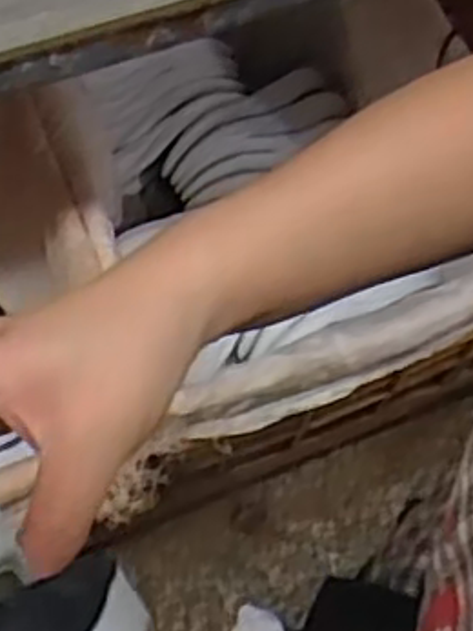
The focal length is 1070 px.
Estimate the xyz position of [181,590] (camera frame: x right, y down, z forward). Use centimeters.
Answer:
(-7.2, 36.1, 148.2)

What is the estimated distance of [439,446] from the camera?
1.545 meters

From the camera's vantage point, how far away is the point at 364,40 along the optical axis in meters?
1.356

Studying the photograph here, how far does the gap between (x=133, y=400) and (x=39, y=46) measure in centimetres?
36.0

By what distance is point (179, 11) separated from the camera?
67.3cm

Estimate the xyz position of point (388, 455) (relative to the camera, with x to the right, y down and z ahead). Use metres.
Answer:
(0.215, 0.194, 1.530)

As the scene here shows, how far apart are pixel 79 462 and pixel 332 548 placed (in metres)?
1.212

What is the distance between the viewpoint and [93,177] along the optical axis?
4.742 ft

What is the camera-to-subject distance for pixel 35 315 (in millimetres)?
350

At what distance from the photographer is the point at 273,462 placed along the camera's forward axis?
4.717 feet

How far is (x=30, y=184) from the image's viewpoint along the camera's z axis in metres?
1.091

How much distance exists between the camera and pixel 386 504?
1.526 metres

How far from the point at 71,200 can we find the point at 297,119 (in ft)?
1.529

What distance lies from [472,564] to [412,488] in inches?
48.93

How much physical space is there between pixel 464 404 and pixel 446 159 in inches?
46.09

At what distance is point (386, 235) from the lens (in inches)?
16.46

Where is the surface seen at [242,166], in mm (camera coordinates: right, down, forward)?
(9, -202, 1431)
